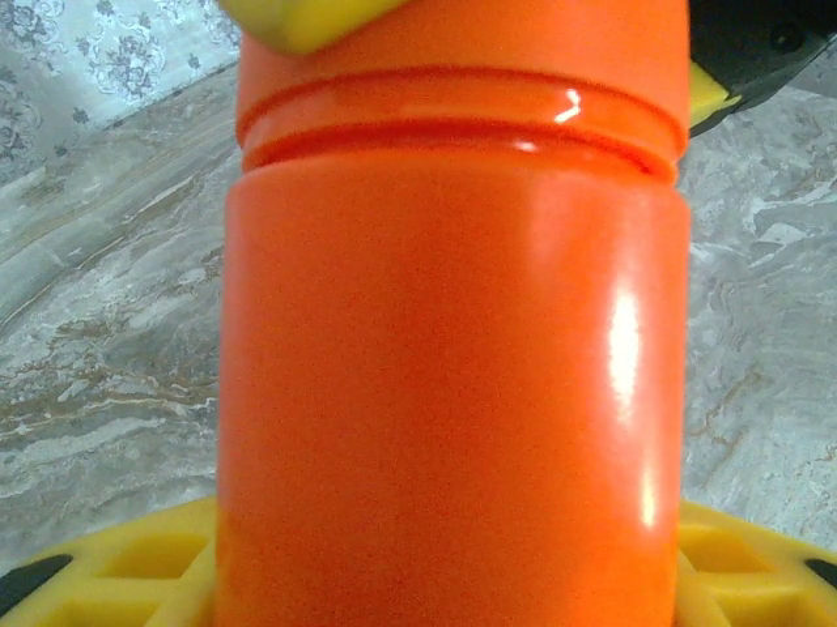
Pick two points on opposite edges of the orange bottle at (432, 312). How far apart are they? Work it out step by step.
Actual size ≈ 5.1 cm
Edge pixels: (224, 311), (685, 315)
Size in the image = √((685 − 224)² + (315 − 311)²) = 461 px
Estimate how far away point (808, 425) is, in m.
0.267
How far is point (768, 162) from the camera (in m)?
0.412
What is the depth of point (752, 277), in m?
0.333
